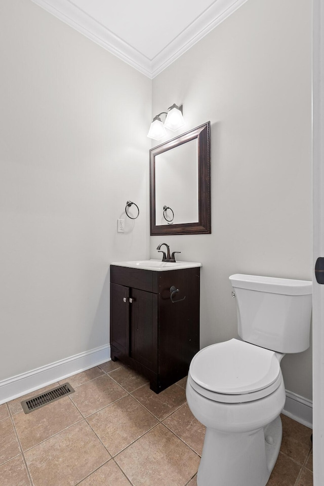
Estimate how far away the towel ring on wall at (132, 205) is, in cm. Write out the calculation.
Opposite edges: (131, 201), (131, 219)
Actual size ≈ 16.1 cm
Size in pixels = 219 - 201 = 18 px
Focal length ≈ 240 px
Distance = focal length * actual size / size in pixels = 240 * 16.1 / 18 = 214.7 cm
